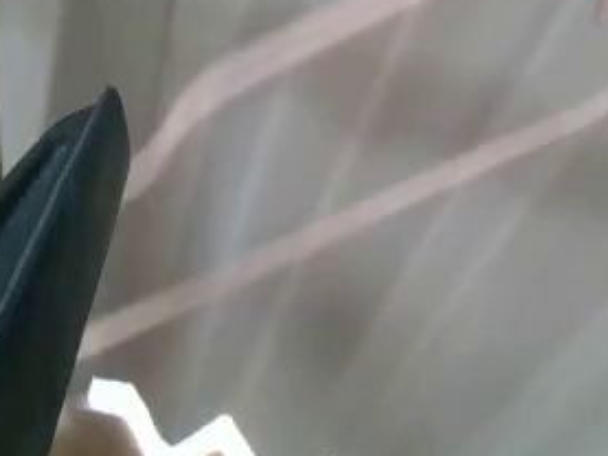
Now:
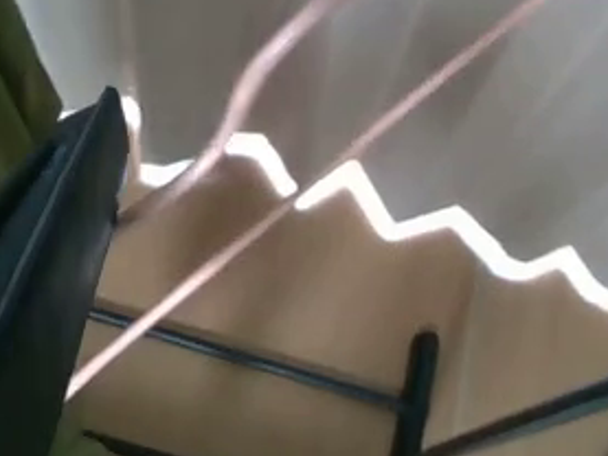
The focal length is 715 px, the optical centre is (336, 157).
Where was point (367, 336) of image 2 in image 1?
out of view
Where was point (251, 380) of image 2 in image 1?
out of view
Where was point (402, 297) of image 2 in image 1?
out of view
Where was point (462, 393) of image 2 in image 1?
out of view
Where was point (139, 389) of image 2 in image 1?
out of view
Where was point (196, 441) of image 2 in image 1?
out of view
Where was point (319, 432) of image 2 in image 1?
out of view
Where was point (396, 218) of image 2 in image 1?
out of view
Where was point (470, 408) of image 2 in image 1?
out of view
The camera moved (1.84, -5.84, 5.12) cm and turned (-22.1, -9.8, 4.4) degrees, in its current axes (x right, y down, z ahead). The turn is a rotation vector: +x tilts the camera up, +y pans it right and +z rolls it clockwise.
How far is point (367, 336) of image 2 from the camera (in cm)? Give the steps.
Same point in image 1: out of view, so can't triangulate
Estimated depth ≈ 101.2 cm
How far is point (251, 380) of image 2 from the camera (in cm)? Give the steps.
Same point in image 1: out of view, so can't triangulate
Estimated depth ≈ 95.8 cm
